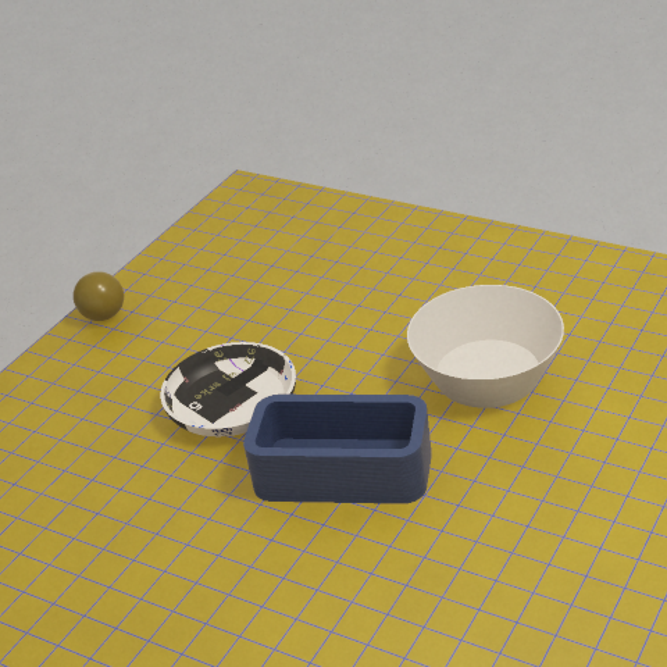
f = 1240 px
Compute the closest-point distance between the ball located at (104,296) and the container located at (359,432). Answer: 22cm
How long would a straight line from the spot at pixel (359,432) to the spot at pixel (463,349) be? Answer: 13cm
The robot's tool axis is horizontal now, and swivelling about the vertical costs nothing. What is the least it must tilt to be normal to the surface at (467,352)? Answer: 89°
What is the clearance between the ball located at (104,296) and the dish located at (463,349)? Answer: 27cm
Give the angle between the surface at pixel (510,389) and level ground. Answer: 66°
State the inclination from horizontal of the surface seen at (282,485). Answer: 90°
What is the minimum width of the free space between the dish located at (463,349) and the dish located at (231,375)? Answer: 9cm
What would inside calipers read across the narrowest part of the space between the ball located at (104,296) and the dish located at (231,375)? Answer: 11cm
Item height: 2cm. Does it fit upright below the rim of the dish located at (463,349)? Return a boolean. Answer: true
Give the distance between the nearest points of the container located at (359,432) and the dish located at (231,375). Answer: 1cm
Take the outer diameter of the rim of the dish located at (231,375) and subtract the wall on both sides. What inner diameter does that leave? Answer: 10cm
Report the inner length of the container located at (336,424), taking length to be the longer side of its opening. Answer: 11cm
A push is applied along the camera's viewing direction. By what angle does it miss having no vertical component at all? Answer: 36°
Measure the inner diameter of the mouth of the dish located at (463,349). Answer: 12cm
